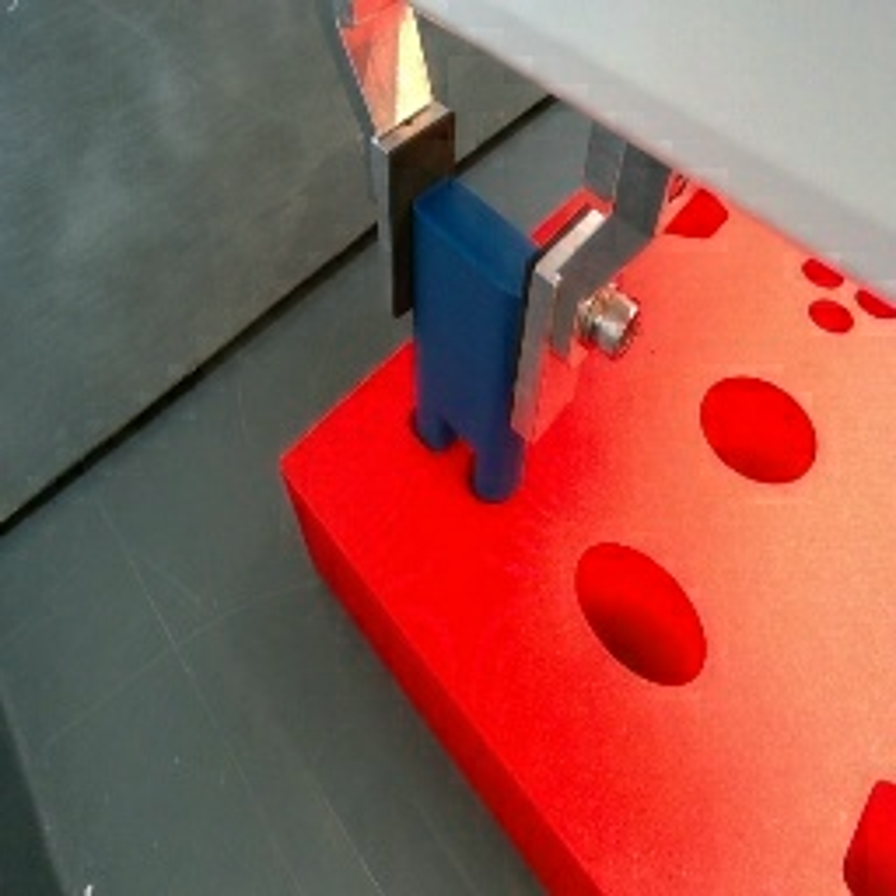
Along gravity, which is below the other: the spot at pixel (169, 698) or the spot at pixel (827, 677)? the spot at pixel (169, 698)
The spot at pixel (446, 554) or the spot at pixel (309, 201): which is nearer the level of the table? the spot at pixel (309, 201)
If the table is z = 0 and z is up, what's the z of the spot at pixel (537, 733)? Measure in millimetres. approximately 49mm
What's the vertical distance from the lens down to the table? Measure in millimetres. approximately 188mm
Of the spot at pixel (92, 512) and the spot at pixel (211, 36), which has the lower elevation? the spot at pixel (92, 512)
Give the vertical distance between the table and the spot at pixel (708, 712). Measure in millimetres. approximately 49mm
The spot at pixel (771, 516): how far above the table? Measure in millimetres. approximately 49mm
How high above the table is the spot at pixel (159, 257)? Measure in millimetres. approximately 38mm
